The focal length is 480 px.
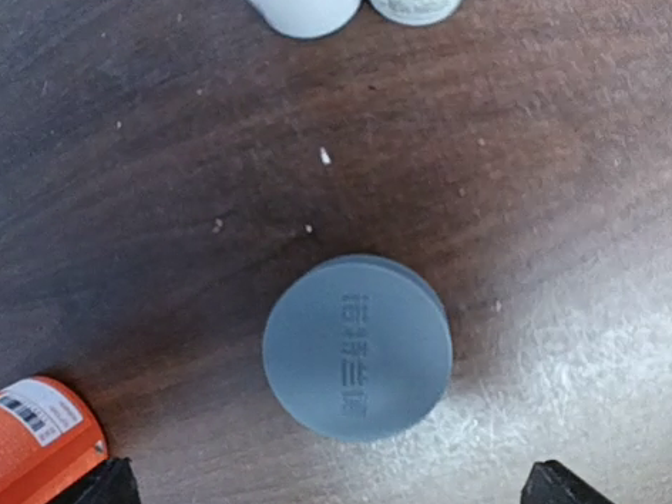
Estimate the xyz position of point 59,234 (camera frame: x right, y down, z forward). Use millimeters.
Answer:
(-101, -6, 155)

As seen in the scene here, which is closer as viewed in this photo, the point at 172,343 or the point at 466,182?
the point at 466,182

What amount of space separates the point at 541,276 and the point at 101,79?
0.157 m

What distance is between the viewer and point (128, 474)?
91 mm

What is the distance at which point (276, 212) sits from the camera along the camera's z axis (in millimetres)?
142

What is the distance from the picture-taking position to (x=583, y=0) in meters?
0.120

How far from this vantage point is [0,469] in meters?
0.110

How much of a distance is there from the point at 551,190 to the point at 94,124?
5.89 inches

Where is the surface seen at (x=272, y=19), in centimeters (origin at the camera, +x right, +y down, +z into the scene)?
(-1.7, -6.5, 12.2)

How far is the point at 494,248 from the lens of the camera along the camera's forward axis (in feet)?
0.437

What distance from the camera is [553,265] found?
13.1 centimetres

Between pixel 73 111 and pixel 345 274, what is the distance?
114mm

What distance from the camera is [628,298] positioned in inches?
5.06

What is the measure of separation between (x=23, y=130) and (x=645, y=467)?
0.260 m

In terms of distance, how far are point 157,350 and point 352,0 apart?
0.416ft

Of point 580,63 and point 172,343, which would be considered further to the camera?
point 172,343

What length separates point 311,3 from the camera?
0.108 meters

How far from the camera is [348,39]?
0.132 metres

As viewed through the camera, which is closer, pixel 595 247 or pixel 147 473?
pixel 595 247

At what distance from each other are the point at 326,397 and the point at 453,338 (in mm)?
42

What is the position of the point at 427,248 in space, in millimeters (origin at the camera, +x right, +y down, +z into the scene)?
(26, -1, 136)
